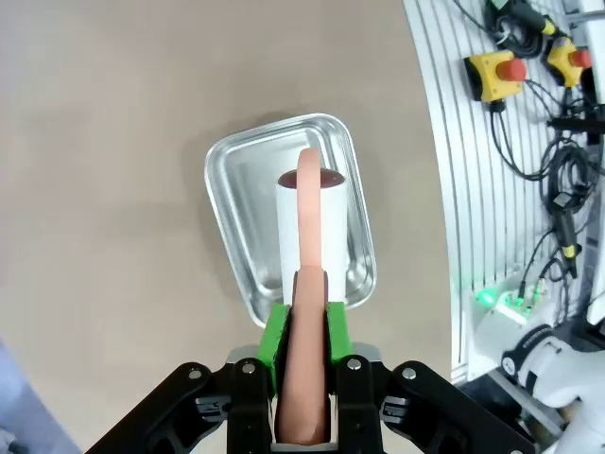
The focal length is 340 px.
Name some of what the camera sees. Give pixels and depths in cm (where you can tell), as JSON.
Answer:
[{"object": "roll", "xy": [290, 232]}, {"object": "pan", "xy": [231, 237], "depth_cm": 29.7}]

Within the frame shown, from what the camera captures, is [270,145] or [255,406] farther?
[270,145]

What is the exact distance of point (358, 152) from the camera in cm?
34.9

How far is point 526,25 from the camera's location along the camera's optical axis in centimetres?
45.4

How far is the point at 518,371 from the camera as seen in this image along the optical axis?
51.2 cm

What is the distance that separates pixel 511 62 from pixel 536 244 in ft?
1.354

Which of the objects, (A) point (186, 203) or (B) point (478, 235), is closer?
(A) point (186, 203)

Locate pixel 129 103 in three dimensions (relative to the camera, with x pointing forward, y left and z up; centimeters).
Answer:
(29.0, 16.7, 12.5)

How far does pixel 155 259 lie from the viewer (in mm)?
334

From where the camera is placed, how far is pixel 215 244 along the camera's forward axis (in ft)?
1.127

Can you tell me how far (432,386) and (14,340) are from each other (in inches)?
18.93

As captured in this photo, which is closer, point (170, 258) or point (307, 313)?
point (307, 313)

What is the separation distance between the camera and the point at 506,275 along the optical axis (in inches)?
24.76

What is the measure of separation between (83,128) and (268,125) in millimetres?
193

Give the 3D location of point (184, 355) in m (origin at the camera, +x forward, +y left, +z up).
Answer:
(0.369, 0.137, -0.144)

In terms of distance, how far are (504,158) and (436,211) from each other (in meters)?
0.294

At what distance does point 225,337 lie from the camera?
37.4 cm

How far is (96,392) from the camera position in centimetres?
36.0
